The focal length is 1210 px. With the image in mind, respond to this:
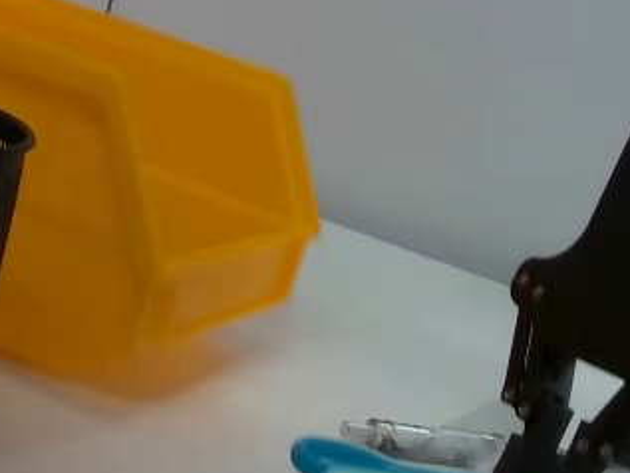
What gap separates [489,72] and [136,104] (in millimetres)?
335

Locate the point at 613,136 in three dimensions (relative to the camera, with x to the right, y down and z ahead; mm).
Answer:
(199, -67, 809)

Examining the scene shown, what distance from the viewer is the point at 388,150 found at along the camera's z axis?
0.844 meters

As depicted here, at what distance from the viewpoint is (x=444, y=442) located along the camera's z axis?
482mm

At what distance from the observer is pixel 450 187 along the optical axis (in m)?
0.840

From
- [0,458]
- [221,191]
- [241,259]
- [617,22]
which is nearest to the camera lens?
[0,458]

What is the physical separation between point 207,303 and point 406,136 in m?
0.404

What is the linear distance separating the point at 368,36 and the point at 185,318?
0.429 meters

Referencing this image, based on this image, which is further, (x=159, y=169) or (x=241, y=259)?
(x=159, y=169)

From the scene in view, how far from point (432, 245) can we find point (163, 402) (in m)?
0.413

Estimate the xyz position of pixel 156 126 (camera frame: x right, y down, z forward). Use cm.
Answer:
(-7.3, -5.1, 55.2)

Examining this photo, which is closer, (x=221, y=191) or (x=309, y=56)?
(x=221, y=191)

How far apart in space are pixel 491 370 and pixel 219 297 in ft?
0.640

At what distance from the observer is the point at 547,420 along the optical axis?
0.402 meters

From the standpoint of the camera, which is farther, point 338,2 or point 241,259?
point 338,2

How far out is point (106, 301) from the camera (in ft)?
1.407

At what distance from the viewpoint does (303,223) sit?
1.750 feet

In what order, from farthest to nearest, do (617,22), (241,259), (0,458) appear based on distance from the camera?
1. (617,22)
2. (241,259)
3. (0,458)

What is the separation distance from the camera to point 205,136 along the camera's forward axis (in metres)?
0.543

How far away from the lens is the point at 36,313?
44.6cm

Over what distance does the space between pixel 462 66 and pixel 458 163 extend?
0.220 feet

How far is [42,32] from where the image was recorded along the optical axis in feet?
1.866

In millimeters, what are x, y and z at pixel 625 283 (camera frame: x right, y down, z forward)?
(97, 15, 381)
